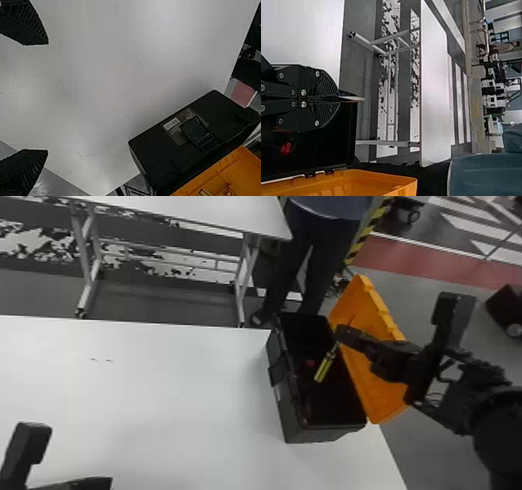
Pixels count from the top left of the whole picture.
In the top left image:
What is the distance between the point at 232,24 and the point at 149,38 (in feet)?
0.75

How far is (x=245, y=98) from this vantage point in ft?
11.69

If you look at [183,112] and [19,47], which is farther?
[183,112]

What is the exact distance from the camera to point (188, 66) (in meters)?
0.43

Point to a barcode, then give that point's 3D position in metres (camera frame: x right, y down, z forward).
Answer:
(172, 123), at (0.119, 0.074, 0.524)

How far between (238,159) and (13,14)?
0.74m

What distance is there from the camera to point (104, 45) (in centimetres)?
27.0

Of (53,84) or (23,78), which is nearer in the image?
(23,78)

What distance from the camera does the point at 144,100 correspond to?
421 millimetres

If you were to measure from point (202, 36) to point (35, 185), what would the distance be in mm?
1997

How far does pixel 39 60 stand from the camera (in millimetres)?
229

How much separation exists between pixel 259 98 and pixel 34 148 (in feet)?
15.76

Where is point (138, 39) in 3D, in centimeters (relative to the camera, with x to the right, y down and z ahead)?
(1.4, -9.8, 29.9)

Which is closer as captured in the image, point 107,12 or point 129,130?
point 107,12

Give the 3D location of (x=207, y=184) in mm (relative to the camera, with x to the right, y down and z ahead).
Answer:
(248, 283, 597)

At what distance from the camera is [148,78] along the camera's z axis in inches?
14.97

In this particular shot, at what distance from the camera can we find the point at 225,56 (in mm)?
494

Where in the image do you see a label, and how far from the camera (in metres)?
[178, 136], 0.494 metres

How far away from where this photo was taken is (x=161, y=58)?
36.1 centimetres
